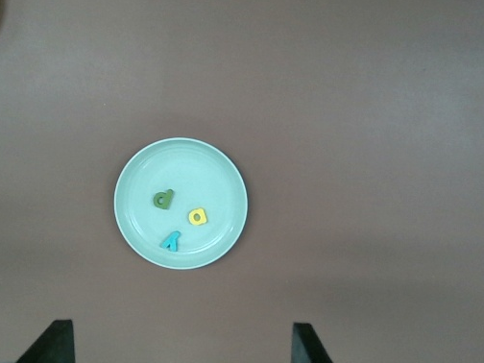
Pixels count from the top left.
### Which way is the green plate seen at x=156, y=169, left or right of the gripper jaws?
Left

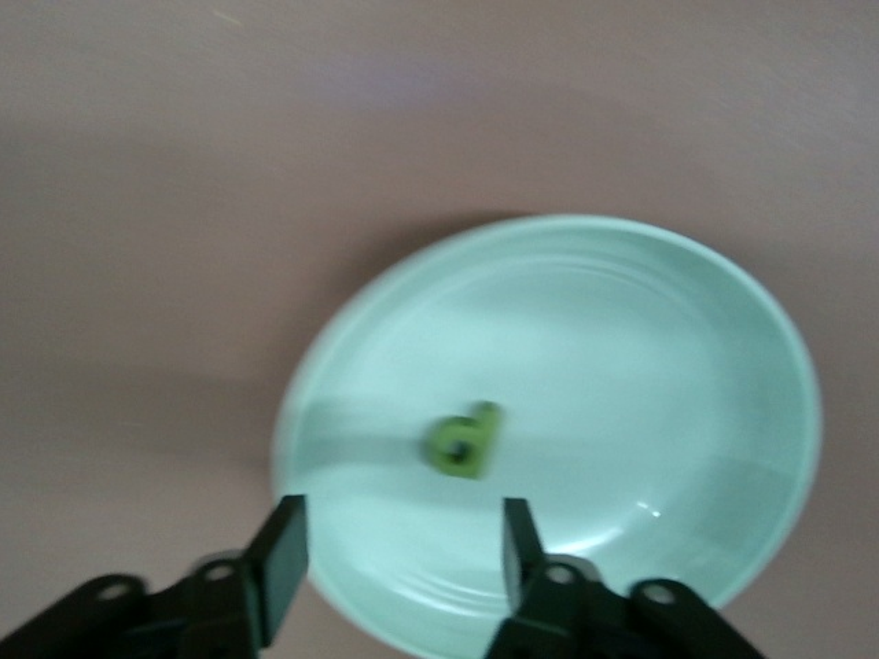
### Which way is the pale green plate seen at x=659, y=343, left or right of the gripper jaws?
Right

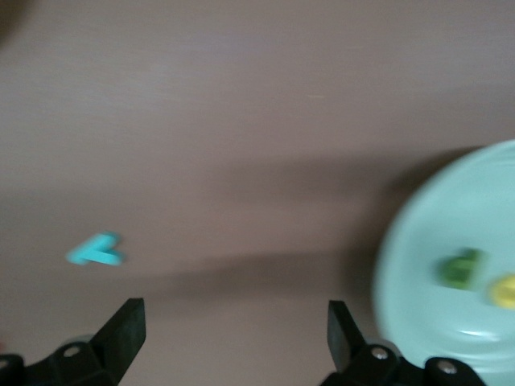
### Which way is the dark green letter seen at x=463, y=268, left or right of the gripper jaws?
Right

